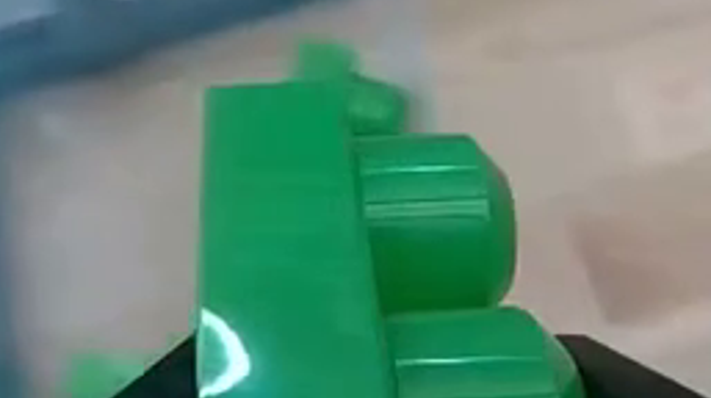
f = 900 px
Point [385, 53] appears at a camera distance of 0.323 metres.
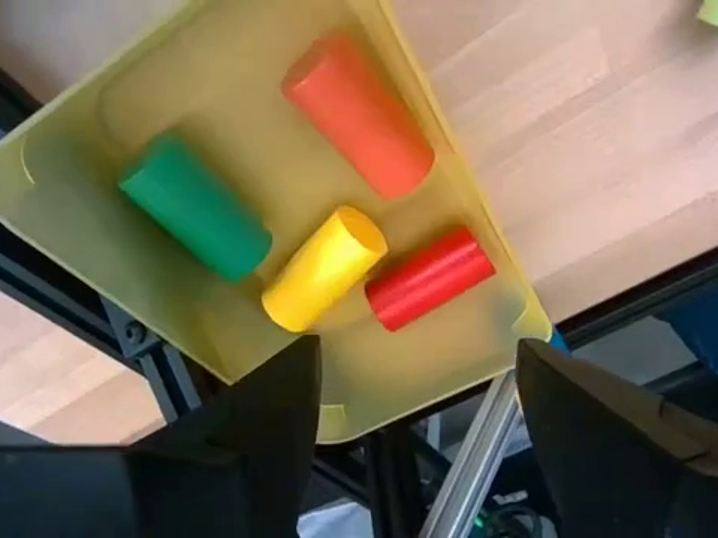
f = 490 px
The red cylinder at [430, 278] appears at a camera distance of 0.232 metres.
